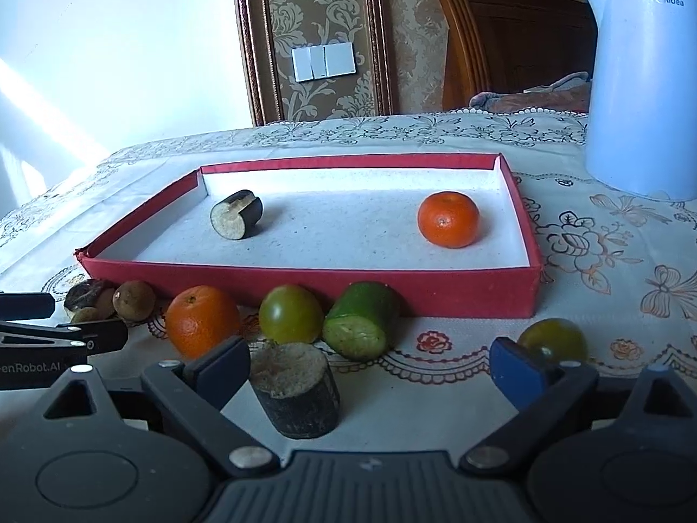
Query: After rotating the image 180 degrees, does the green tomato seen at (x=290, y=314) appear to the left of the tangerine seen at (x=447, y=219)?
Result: no
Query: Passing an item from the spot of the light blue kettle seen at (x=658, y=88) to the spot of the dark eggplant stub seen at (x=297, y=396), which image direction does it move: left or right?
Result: left
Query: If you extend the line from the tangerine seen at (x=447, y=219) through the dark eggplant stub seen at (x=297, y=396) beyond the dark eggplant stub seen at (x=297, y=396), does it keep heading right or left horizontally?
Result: left
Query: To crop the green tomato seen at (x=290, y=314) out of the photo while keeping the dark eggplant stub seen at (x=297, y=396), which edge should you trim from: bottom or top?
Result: top
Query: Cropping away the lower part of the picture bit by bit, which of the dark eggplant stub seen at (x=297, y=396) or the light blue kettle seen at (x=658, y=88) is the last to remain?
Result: the light blue kettle
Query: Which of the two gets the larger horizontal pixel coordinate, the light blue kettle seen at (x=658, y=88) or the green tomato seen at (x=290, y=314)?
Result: the light blue kettle
